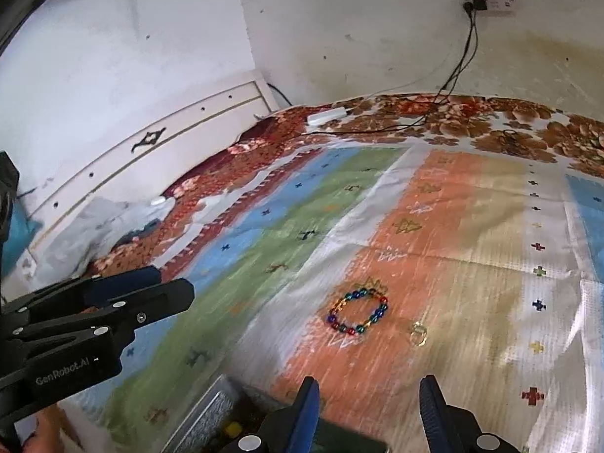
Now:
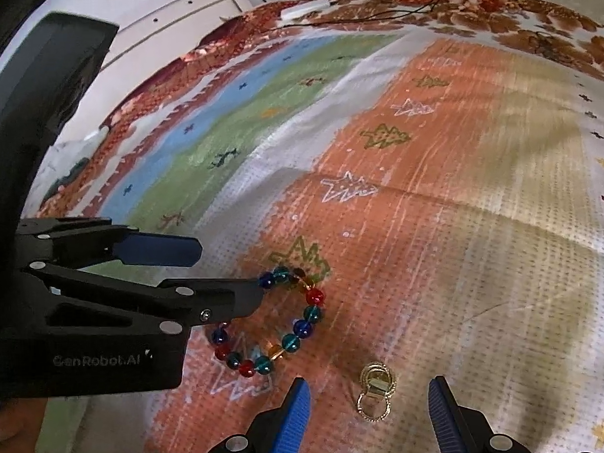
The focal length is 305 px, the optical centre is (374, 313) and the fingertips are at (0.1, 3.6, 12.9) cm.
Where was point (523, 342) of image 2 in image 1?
[485, 313]
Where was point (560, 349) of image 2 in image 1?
[505, 312]
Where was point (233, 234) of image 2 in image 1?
[328, 275]
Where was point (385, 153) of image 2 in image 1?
[408, 235]
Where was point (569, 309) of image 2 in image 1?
[508, 297]
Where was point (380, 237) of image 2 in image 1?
[411, 274]
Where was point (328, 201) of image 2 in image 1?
[381, 260]
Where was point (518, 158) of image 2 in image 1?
[482, 231]
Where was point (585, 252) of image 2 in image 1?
[517, 272]
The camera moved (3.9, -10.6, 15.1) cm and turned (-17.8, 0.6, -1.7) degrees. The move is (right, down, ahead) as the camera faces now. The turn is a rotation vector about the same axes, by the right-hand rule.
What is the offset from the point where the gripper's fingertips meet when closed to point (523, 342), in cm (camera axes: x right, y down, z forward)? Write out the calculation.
In image 1: (485, 313)
Lens distortion: large, but it has little effect on this depth
With the camera's turn undone = (485, 313) rotated by (17.8, -0.6, 1.7) degrees = (488, 219)
Shift in y = 219 − 342 = -123 px
Pixels from centre = 219 − 313 = -94 px
Depth = (focal length × move down − pixels from centre × move ahead) ÷ shift = (305 × (-10.6) − (-94) × 15.1) ÷ (-123) = (-3233 − (-1419.4)) ÷ (-123) = -1813.6 ÷ (-123) = 14.7 cm
Right of the camera ≈ 7.9 cm
Down from the camera ≈ 1.5 cm
Offset = (right, down, depth) − fingertips = (7.9, 1.5, 14.7) − (0.1, 3.6, 12.9) = (7.8, -2.1, 1.8) cm
Between the fingers? no
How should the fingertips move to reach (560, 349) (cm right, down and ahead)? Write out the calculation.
In image 1: (505, 312)
Lens distortion: large, but it has little effect on this depth
With the camera's turn undone = (505, 312) rotated by (17.8, -0.6, 1.7) degrees = (509, 218)
Shift in y = 218 − 349 = -131 px
Pixels from centre = 218 − 313 = -95 px
Depth = (focal length × move down − pixels from centre × move ahead) ÷ shift = (305 × (-10.6) − (-95) × 15.1) ÷ (-131) = (-3233 − (-1434.5)) ÷ (-131) = -1798.5 ÷ (-131) = 13.7 cm
Right of the camera ≈ 9.8 cm
Down from the camera ≈ 1.9 cm
Offset = (right, down, depth) − fingertips = (9.8, 1.9, 13.7) − (0.1, 3.6, 12.9) = (9.7, -1.7, 0.8) cm
Between the fingers? no
